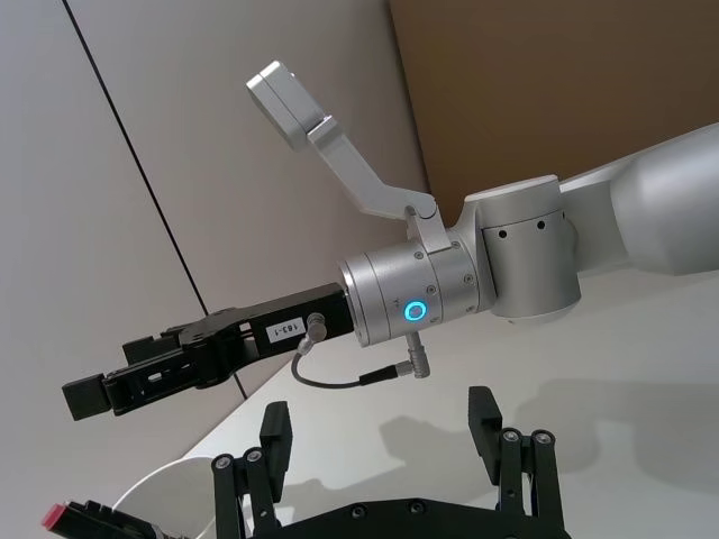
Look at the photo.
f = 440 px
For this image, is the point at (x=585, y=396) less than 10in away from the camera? no
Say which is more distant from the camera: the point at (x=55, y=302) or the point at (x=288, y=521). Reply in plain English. Comparing the point at (x=288, y=521) and the point at (x=55, y=302), the more distant object is the point at (x=55, y=302).
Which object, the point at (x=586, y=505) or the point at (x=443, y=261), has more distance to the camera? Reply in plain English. Of the point at (x=586, y=505) and the point at (x=443, y=261), the one farther from the camera is the point at (x=586, y=505).
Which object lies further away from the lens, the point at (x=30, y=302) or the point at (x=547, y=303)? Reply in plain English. Of the two, the point at (x=30, y=302) and the point at (x=547, y=303), the farther is the point at (x=30, y=302).
